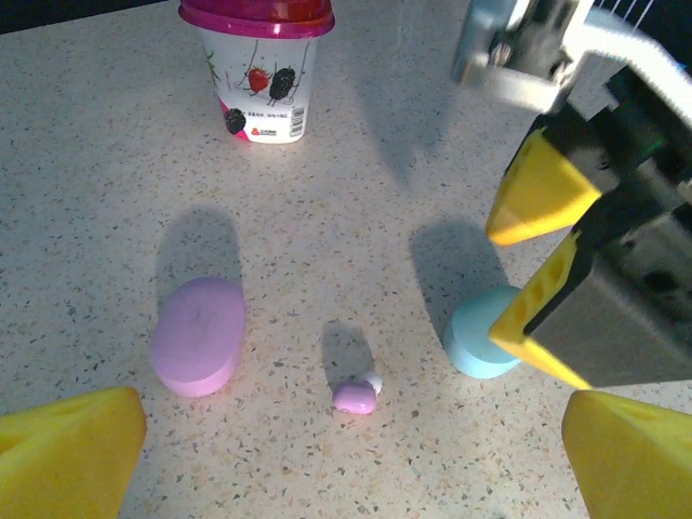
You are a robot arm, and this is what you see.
The lilac case near 199,333 is the destination. Which way should the lilac earbud be pushed: left or right?
1) left 2) right
1
Which way do you shift the gripper sideways to widen the gap between it and the yogurt cup?
1) right 2) left
1
gripper goes 0.14 meters forward, fingertips short of the lilac earbud?
1) No 2) Yes
1
